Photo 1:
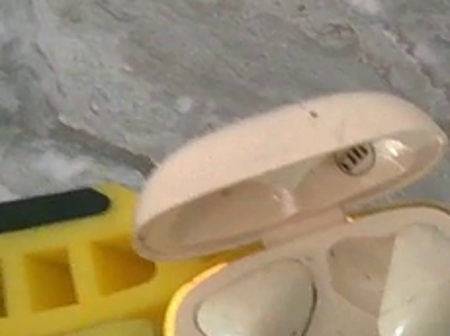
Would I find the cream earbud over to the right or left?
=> Right.
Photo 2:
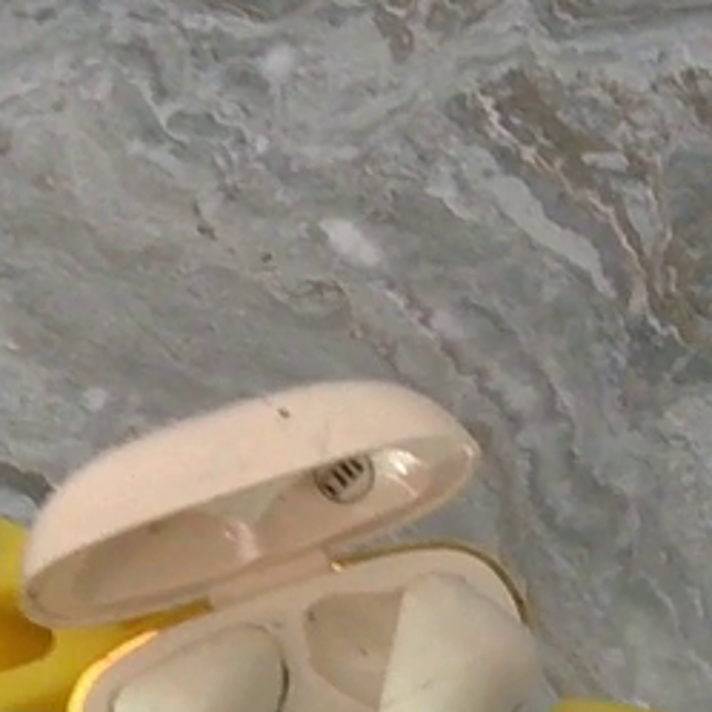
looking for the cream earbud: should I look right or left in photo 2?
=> Right.
